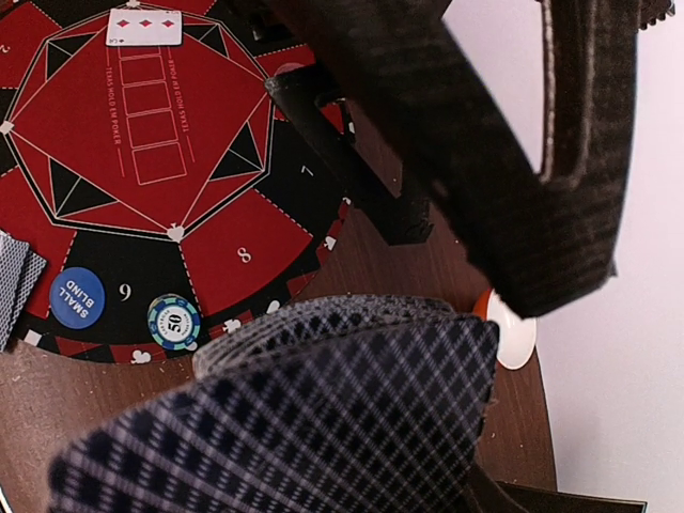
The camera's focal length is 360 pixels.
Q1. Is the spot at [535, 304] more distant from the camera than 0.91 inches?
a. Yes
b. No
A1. a

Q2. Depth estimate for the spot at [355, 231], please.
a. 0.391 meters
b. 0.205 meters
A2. a

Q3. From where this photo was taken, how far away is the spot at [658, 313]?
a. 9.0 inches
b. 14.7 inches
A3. b

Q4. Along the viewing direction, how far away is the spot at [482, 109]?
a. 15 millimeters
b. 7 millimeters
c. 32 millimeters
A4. c

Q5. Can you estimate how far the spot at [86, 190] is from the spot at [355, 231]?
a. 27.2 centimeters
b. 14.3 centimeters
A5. a

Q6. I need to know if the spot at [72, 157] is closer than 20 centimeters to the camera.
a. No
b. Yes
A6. a

